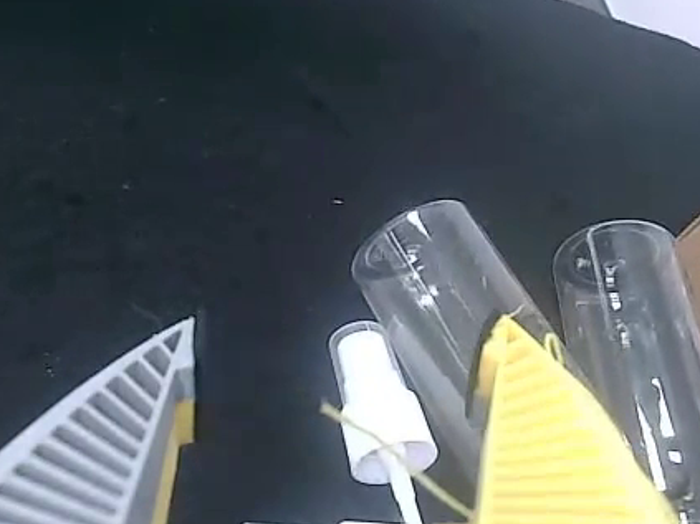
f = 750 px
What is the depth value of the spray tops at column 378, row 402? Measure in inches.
7.9 inches

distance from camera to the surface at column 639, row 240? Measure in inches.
10.2 inches

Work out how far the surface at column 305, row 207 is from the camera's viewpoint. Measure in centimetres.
25.6 centimetres

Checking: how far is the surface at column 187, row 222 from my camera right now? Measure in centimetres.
23.3 centimetres

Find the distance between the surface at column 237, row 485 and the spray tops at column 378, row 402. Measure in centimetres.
4.2 centimetres

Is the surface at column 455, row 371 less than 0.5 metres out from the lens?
Yep

